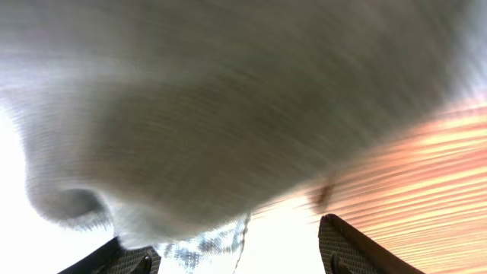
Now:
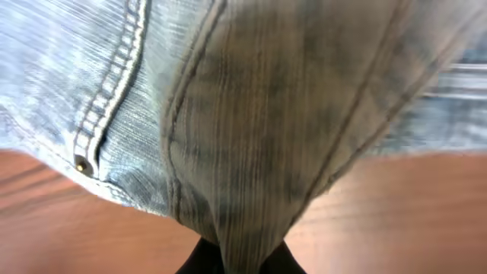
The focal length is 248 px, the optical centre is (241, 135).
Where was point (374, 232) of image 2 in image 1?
out of view
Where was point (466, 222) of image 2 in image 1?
out of view
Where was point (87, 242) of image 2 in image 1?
out of view
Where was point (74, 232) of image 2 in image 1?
out of view
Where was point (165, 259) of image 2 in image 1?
out of view
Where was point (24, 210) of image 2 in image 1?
out of view
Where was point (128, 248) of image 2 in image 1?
out of view
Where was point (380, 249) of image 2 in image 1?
out of view
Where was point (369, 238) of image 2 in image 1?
out of view
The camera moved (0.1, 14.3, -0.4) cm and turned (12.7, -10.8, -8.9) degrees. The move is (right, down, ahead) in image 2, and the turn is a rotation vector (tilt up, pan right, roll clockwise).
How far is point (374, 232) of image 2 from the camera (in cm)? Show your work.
Same point in image 1: out of view, so can't triangulate
Depth by eye ≈ 13.8 cm
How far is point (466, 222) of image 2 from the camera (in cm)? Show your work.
Same point in image 1: out of view, so can't triangulate
Depth by eye ≈ 12.5 cm
